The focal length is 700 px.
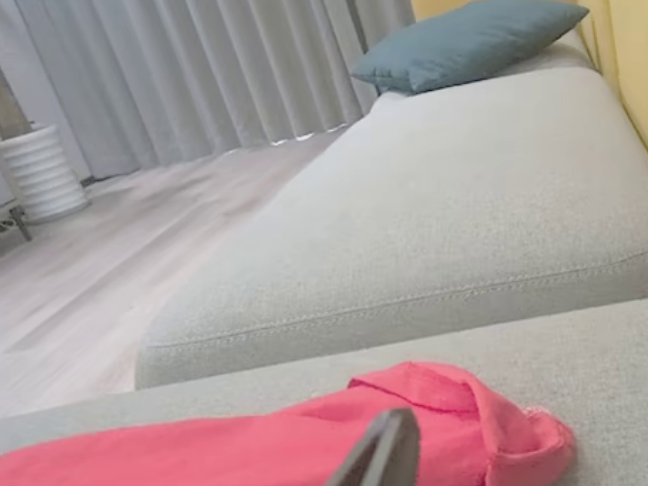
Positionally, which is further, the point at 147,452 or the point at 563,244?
the point at 563,244

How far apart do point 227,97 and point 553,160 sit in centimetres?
340.9

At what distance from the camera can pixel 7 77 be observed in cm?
396.8

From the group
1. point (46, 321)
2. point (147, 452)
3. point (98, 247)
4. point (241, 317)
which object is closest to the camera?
point (147, 452)

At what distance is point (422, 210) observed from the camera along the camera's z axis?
0.746 m

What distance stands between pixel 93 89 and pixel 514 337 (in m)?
4.149

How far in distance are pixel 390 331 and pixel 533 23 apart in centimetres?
127.5

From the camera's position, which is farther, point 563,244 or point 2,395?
point 2,395

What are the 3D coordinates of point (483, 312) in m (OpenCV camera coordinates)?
(0.134, 0.058, 0.607)

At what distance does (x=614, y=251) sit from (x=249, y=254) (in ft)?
1.288

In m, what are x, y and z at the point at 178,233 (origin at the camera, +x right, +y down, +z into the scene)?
(-0.472, -0.019, 2.716)

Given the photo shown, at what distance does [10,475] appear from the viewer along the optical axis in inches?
12.74

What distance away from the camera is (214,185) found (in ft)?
11.090

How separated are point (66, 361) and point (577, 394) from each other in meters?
1.665

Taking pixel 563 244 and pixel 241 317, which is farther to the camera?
pixel 241 317

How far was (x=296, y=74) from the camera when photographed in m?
3.940

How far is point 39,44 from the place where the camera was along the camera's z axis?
4284 mm

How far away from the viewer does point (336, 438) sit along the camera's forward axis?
0.285m

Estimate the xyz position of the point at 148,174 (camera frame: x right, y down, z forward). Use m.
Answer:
(-0.849, -0.322, 4.158)

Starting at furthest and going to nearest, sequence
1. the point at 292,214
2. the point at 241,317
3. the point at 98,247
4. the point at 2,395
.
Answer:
the point at 98,247
the point at 2,395
the point at 292,214
the point at 241,317

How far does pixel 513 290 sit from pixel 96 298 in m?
1.813

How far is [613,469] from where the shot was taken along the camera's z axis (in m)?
0.255

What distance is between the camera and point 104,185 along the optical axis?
4.155 meters
